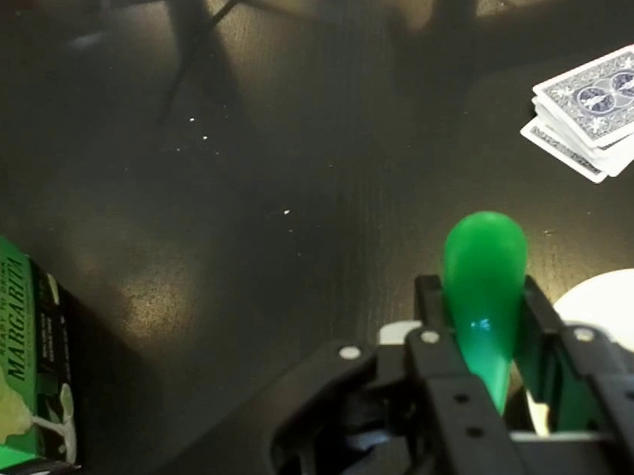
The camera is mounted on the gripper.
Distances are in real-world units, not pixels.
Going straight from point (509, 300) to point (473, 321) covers one centimetre.
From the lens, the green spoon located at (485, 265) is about fourteen centimetres away.
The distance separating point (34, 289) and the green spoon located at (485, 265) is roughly twenty-five centimetres.
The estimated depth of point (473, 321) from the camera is fourteen centimetres.
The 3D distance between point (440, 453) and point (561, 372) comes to five centimetres.
